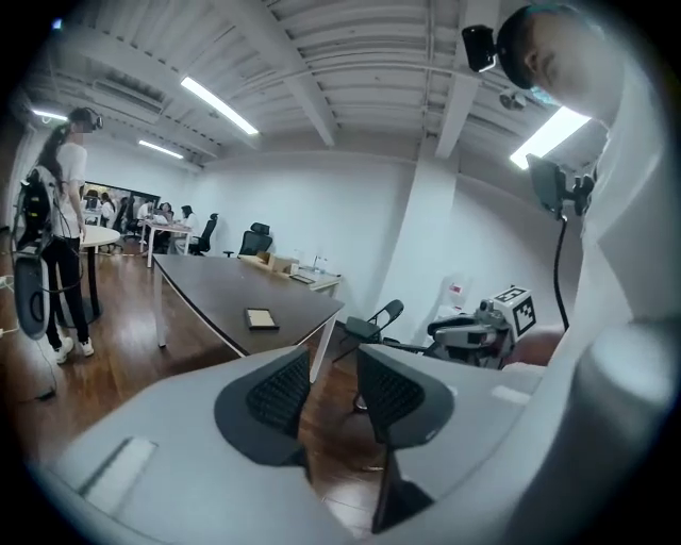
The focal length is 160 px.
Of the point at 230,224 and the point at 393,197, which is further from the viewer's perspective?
the point at 230,224

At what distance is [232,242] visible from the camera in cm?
268.8

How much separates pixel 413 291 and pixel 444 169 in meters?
1.44

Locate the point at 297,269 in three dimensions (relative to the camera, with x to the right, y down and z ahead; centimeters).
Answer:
(-37.1, -1.9, 140.3)

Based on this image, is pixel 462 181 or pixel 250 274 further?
pixel 462 181

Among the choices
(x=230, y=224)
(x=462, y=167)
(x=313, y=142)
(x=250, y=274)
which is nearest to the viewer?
(x=250, y=274)

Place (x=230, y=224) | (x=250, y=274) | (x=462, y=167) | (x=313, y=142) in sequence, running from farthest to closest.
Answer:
(x=230, y=224) > (x=313, y=142) > (x=462, y=167) > (x=250, y=274)

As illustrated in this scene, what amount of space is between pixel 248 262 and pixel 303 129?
2208 millimetres

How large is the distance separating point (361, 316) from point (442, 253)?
124.9cm

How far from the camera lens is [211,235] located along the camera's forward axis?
287.7 cm

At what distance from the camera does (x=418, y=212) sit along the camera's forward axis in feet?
5.15

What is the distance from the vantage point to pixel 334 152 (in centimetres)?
199.0

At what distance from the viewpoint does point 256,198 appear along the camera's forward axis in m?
2.46

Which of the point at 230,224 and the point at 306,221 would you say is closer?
the point at 306,221

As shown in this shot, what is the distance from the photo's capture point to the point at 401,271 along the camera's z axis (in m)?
1.67

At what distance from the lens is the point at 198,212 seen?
9.894ft

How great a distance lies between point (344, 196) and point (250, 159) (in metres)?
2.15

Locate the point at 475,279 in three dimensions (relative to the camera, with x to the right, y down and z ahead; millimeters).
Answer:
(1645, 90, 1603)

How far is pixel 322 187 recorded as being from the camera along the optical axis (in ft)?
6.91

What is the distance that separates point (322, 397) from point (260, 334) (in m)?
0.95

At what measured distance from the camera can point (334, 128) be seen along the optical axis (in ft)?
5.71

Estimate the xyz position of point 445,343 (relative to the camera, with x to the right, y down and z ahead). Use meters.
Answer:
(0.162, 0.109, 0.207)

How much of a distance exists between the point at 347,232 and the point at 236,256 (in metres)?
2.10
